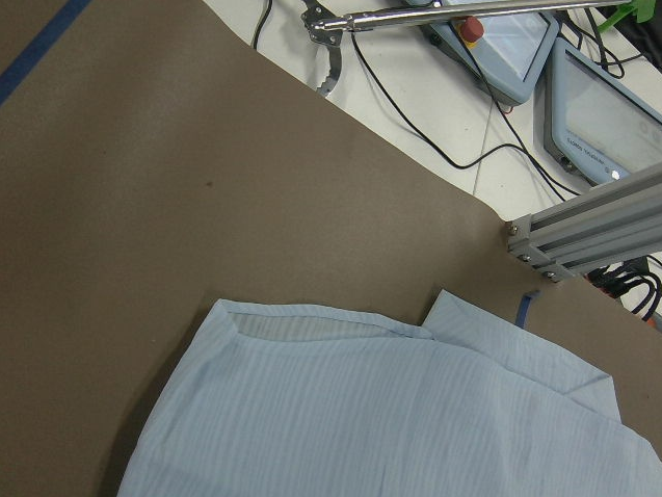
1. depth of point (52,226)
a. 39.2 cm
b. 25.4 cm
b
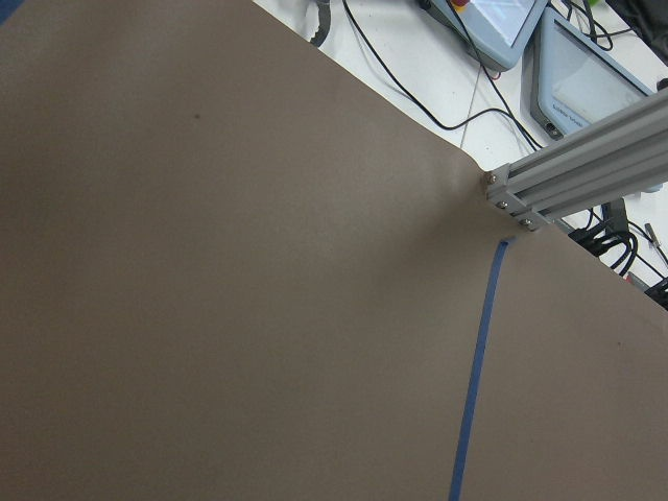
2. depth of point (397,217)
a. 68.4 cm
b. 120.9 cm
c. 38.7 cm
c
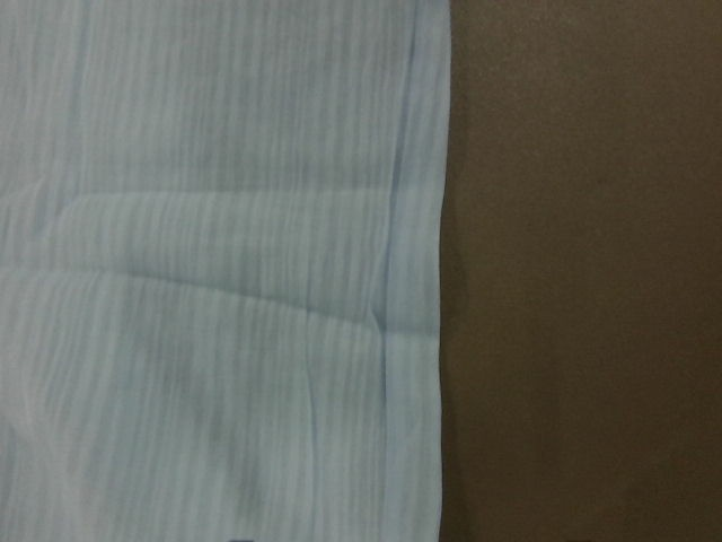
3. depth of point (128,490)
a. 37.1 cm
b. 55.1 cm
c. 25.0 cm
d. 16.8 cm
d
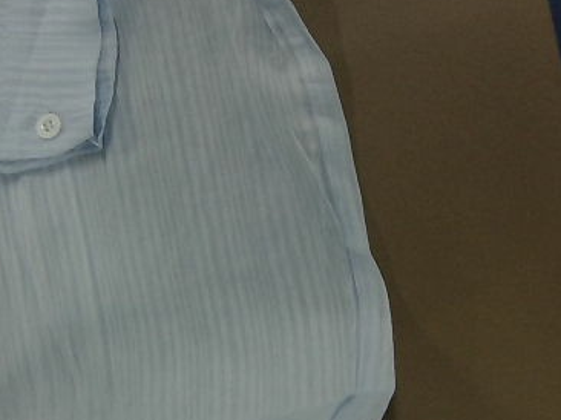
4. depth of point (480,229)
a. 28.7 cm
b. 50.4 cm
a
